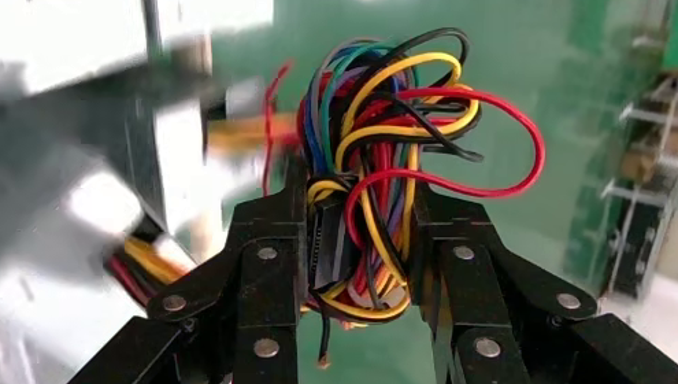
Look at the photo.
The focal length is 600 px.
What's the camera's distance to point (196,318), in cm? -> 9.7 centimetres
Estimate depth: point (484,279). Measure in cm. -> 10.5 centimetres
Find the distance between point (184,26) and the camera. Measure in cm. -> 28.1 centimetres
Guess how far point (122,21) is from the lens. Measure in cm. -> 25.5 centimetres
